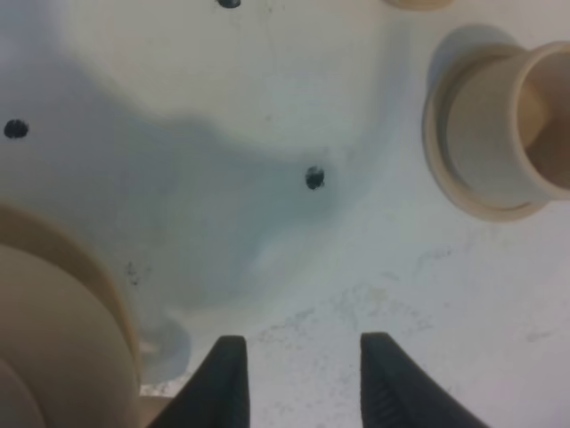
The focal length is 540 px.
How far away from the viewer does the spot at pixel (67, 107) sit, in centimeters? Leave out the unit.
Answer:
16.9
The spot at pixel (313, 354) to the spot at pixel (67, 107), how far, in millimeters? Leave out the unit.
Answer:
117
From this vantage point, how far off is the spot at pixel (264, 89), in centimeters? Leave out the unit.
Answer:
19.1
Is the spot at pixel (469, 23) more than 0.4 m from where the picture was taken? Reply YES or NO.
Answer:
NO.
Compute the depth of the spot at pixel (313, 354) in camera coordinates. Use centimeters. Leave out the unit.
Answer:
19.6
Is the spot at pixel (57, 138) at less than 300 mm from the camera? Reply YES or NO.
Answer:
YES.
